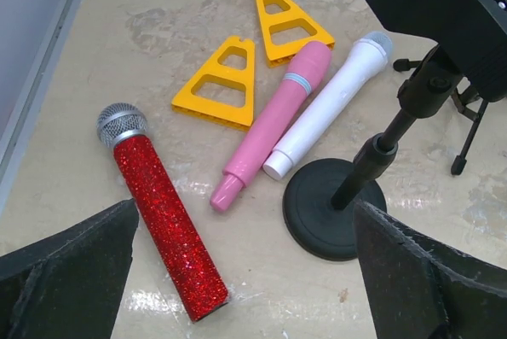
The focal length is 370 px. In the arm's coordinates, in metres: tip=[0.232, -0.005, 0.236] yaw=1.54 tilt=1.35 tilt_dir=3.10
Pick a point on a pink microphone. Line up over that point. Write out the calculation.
Pink microphone: at (308, 67)
Going straight down, the gripper lands at: (238, 290)
Gap right in the picture: about 0.071 m
Gap up in the picture: about 0.238 m
Picture right, in the arm's axes = (cos(yaw), sin(yaw)) = (cos(1.54), sin(1.54)) = (0.031, 1.000)
Picture up, in the arm's axes = (-sin(yaw), cos(yaw)) = (-1.000, 0.031)
Move = gap right * picture right + gap up * picture up = 0.071 * (0.031, 1.000) + 0.238 * (-1.000, 0.031) = (-0.236, 0.078) m
Goal = tip + move = (0.232, -0.005) + (-0.236, 0.078) = (-0.004, 0.073) m
Distance to move = sqrt((-0.236)^2 + 0.078^2) = 0.249 m
Lined up already (within 0.02 m)? 0.249 >= 0.02, so no
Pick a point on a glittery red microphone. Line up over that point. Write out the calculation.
Glittery red microphone: at (202, 290)
Going straight down, the gripper lands at: (238, 290)
Gap right in the picture: about -0.031 m
Gap up in the picture: about -0.006 m
Picture right, in the arm's axes = (cos(yaw), sin(yaw)) = (cos(1.54), sin(1.54)) = (0.031, 1.000)
Picture up, in the arm's axes = (-sin(yaw), cos(yaw)) = (-1.000, 0.031)
Move = gap right * picture right + gap up * picture up = -0.031 * (0.031, 1.000) + (-0.006) * (-1.000, 0.031) = (0.005, -0.031) m
Goal = tip + move = (0.232, -0.005) + (0.005, -0.031) = (0.237, -0.036) m
Distance to move = sqrt(0.005^2 + (-0.031)^2) = 0.031 m
Lined up already (within 0.02 m)? 0.031 >= 0.02, so no
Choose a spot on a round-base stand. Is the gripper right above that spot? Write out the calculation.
Round-base stand: at (320, 226)
Going straight down, the gripper lands at: (238, 290)
Gap right in the picture: about 0.079 m
Gap up in the picture: about 0.058 m
Picture right, in the arm's axes = (cos(yaw), sin(yaw)) = (cos(1.54), sin(1.54)) = (0.031, 1.000)
Picture up, in the arm's axes = (-sin(yaw), cos(yaw)) = (-1.000, 0.031)
Move = gap right * picture right + gap up * picture up = 0.079 * (0.031, 1.000) + 0.058 * (-1.000, 0.031) = (-0.056, 0.081) m
Goal = tip + move = (0.232, -0.005) + (-0.056, 0.081) = (0.176, 0.076) m
Distance to move = sqrt((-0.056)^2 + 0.081^2) = 0.098 m
Lined up (within 0.02 m)? 0.098 >= 0.02, so no
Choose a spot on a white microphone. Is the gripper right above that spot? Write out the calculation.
White microphone: at (368, 60)
Going straight down, the gripper lands at: (238, 290)
Gap right in the picture: about 0.145 m
Gap up in the picture: about 0.256 m
Picture right, in the arm's axes = (cos(yaw), sin(yaw)) = (cos(1.54), sin(1.54)) = (0.031, 1.000)
Picture up, in the arm's axes = (-sin(yaw), cos(yaw)) = (-1.000, 0.031)
Move = gap right * picture right + gap up * picture up = 0.145 * (0.031, 1.000) + 0.256 * (-1.000, 0.031) = (-0.252, 0.153) m
Goal = tip + move = (0.232, -0.005) + (-0.252, 0.153) = (-0.020, 0.148) m
Distance to move = sqrt((-0.252)^2 + 0.153^2) = 0.295 m
Lined up (within 0.02 m)? 0.295 >= 0.02, so no
